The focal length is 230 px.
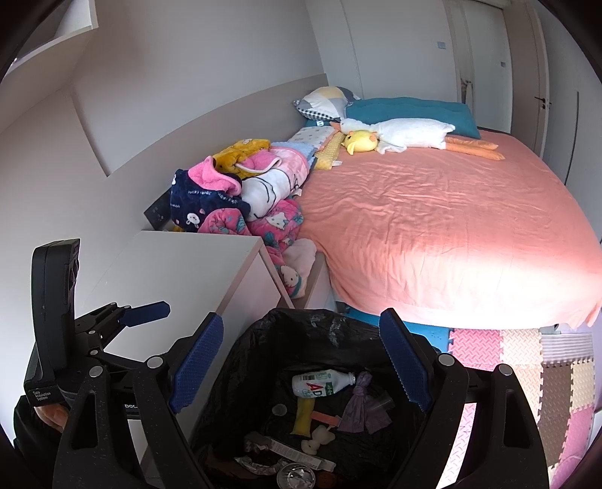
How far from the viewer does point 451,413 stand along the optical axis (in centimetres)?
4.8

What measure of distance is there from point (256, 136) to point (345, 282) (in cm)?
90.9

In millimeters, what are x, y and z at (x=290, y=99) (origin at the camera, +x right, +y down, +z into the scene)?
(-83, -1134, 1433)

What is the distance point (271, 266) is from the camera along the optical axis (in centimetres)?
47.6

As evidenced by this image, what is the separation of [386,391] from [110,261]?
0.807 m

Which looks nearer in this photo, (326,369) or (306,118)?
(326,369)

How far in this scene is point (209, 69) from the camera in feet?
2.381

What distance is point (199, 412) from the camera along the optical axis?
0.936 ft

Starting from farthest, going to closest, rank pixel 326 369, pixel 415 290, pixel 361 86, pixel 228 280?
pixel 361 86, pixel 415 290, pixel 326 369, pixel 228 280

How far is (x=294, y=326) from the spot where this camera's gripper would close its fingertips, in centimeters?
28.9

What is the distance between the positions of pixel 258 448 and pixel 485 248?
86.5 centimetres

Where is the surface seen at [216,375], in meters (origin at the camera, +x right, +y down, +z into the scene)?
(-0.144, 0.207, 0.331)

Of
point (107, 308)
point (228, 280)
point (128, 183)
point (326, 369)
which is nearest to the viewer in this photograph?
point (107, 308)

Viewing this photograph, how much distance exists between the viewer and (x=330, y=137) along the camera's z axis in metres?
1.349

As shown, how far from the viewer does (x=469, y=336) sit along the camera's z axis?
791 mm

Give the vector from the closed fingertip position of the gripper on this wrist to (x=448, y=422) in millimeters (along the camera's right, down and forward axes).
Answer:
(44, 15, -84)

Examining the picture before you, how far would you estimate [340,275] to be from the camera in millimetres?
846

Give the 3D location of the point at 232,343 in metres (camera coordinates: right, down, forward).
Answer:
(-0.122, 0.159, 0.372)

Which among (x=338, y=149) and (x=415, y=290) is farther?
(x=338, y=149)

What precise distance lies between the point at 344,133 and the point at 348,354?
1.433 m

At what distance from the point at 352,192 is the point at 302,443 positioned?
91.5 cm

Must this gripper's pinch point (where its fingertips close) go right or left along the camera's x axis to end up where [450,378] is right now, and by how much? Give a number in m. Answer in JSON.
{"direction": "right", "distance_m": 0.054}

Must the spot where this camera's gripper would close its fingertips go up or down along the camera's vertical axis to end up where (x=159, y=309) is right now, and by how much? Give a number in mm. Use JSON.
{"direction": "down", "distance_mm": 23}

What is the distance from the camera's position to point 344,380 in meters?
0.443

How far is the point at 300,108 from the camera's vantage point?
4.874 ft

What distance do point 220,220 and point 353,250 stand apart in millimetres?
443

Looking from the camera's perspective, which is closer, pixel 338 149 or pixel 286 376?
pixel 286 376
